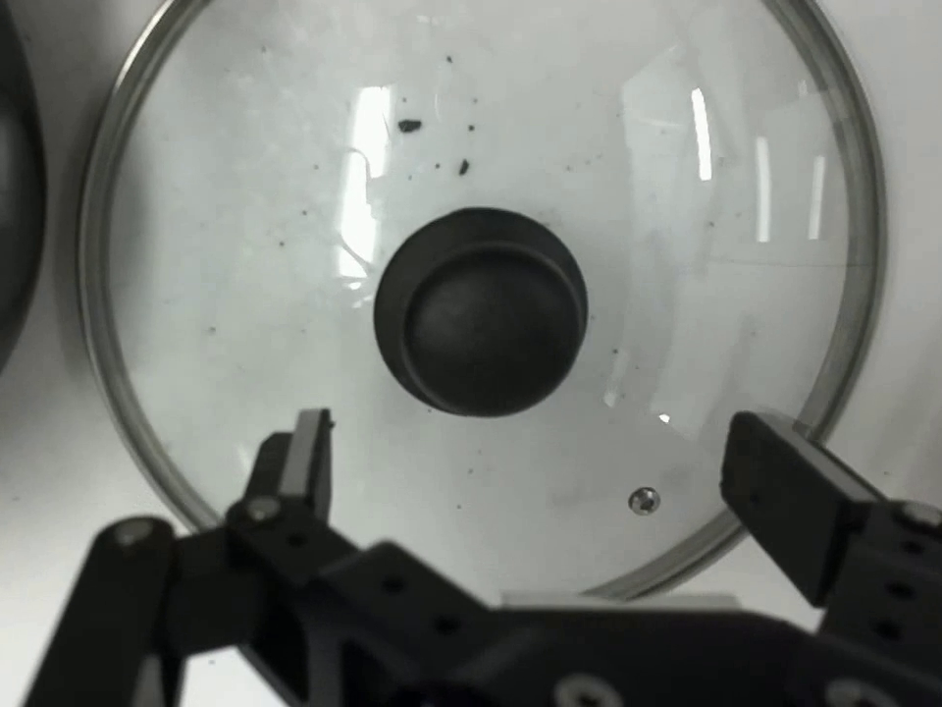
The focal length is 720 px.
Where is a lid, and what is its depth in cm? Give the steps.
Position in the image: (487, 222)
Opposite edges: (83, 298), (873, 298)
Size in the image = 873 − 83 = 790 px
Real size ≈ 25.7 cm
Depth = focal length × real size / size in the image = 720 × 25.7 / 790 = 23.4 cm
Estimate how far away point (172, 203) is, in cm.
22.8
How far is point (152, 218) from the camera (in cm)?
23.0
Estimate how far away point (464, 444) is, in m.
0.247
